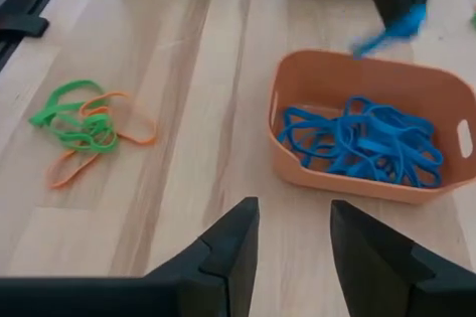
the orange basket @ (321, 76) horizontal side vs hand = right
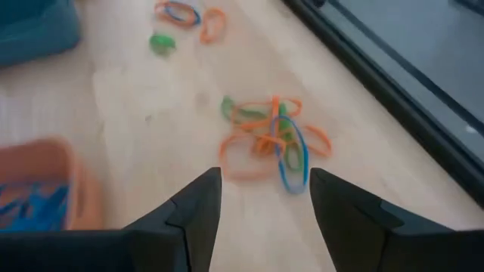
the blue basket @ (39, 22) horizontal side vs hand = left
